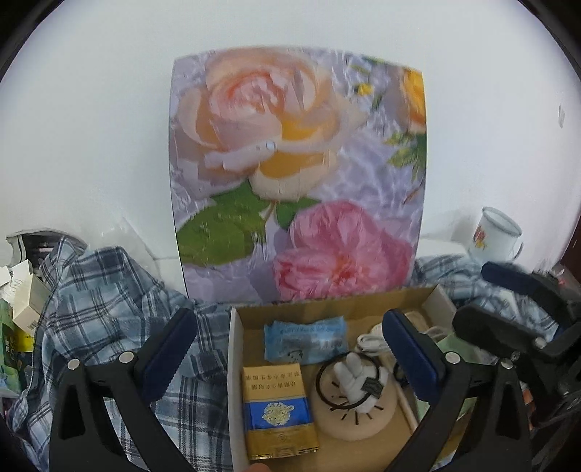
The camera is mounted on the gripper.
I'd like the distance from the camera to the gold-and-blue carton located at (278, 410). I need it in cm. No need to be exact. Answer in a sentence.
The gold-and-blue carton located at (278, 410) appears at a camera distance of 14 cm.
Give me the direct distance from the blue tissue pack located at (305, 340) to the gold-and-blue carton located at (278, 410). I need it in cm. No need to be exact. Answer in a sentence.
The distance from the blue tissue pack located at (305, 340) to the gold-and-blue carton located at (278, 410) is 7 cm.
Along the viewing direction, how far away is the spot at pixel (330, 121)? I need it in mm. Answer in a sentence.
The camera is separated from the spot at pixel (330, 121) by 203 mm.
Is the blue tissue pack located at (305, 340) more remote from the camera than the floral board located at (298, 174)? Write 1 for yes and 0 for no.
0
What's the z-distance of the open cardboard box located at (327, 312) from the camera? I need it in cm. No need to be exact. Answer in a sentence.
Relative to the camera, the open cardboard box located at (327, 312) sits at a depth of 22 cm.
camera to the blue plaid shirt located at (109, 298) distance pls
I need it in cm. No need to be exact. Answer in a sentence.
The estimated depth of the blue plaid shirt located at (109, 298) from the camera is 20 cm.
